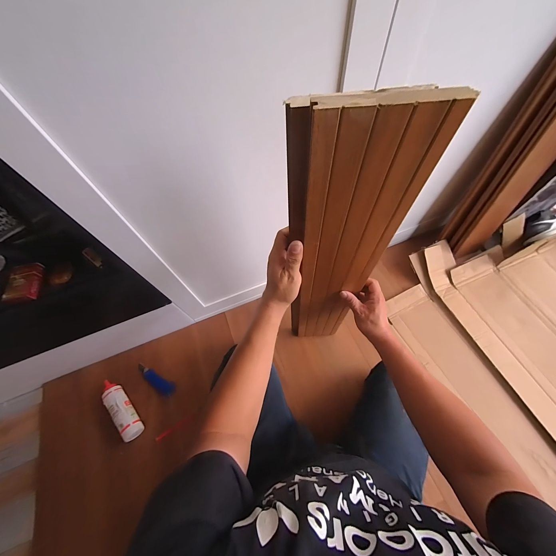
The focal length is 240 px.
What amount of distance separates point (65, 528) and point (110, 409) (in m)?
0.307

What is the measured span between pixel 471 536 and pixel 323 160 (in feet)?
1.264

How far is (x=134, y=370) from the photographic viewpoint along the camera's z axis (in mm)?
864

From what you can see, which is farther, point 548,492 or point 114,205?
point 548,492

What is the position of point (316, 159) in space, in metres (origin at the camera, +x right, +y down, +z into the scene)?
(0.038, -0.117, 0.236)

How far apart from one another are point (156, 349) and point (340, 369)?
0.672 m

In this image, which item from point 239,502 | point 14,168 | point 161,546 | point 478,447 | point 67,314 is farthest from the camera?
point 67,314

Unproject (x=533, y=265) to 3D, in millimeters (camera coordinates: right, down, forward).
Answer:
(983, -49, 923)

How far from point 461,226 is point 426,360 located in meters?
0.503

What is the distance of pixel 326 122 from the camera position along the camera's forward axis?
0.204m

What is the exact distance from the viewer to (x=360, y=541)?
22.2 cm

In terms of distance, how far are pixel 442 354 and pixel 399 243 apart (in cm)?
49.1

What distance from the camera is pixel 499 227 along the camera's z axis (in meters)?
0.901

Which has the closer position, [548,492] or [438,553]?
[438,553]

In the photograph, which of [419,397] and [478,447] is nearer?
[478,447]

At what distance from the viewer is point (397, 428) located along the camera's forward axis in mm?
569

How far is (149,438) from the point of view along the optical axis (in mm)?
774

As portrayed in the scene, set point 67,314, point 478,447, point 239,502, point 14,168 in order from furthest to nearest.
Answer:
point 67,314
point 478,447
point 14,168
point 239,502

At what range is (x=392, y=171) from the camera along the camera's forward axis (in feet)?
0.830

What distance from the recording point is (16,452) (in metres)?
0.864

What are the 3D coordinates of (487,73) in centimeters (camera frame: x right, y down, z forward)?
(50.8, -49.7, 58.1)

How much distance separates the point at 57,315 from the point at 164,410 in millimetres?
435

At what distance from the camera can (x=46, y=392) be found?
857mm
